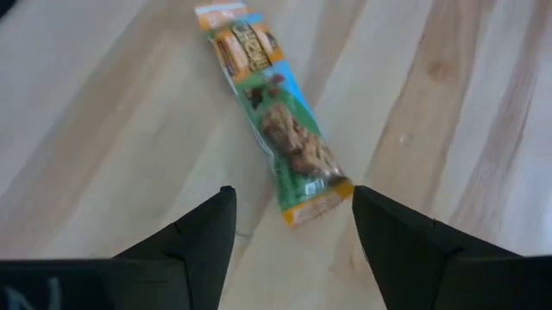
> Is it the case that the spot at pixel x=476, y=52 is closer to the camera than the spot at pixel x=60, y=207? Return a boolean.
False
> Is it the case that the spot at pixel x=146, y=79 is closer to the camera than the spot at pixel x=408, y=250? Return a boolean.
False
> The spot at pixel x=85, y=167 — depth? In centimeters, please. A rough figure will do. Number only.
15
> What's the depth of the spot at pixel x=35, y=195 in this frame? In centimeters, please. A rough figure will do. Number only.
15
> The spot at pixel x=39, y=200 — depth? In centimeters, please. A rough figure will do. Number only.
14
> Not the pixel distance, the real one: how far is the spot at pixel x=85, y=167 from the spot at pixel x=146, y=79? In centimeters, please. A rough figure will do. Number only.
6
